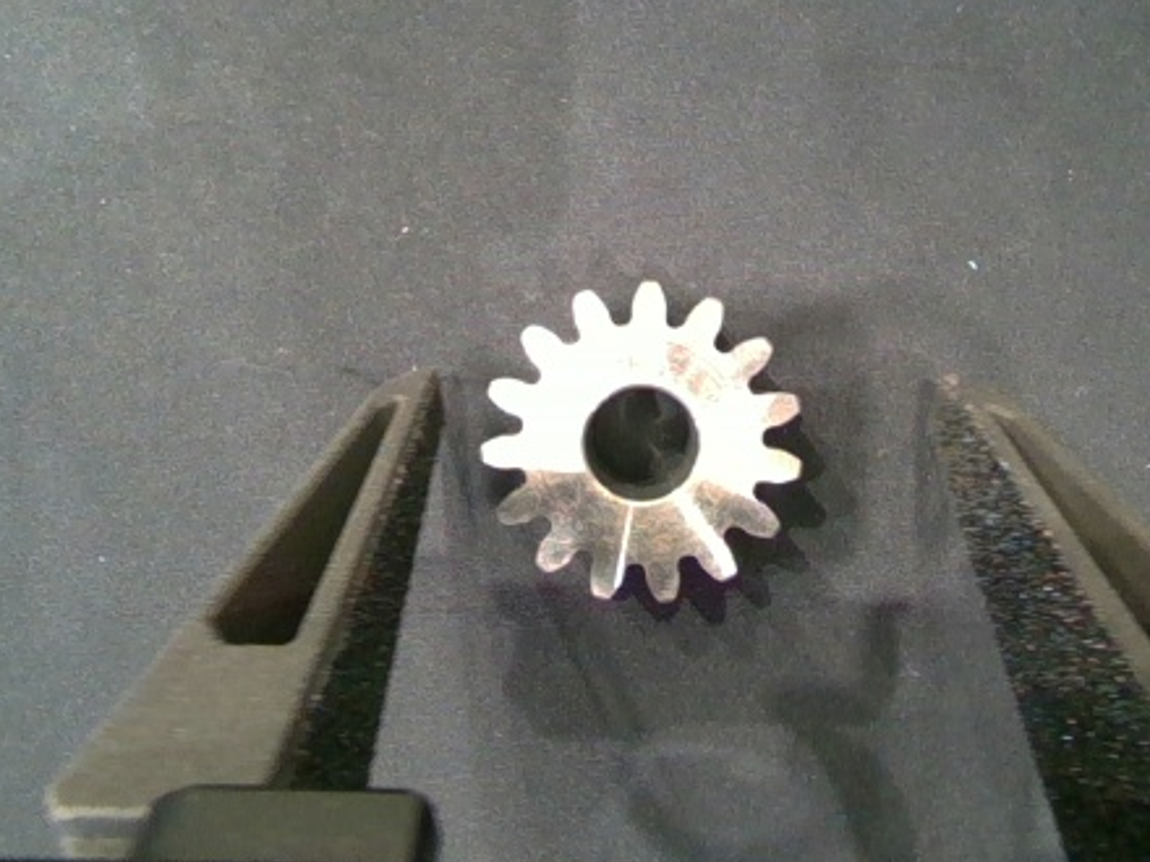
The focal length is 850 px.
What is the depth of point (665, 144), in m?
0.133
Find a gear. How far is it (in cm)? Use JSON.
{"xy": [644, 458], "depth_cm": 13.1}
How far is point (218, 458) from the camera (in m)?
0.136
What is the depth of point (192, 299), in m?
0.134
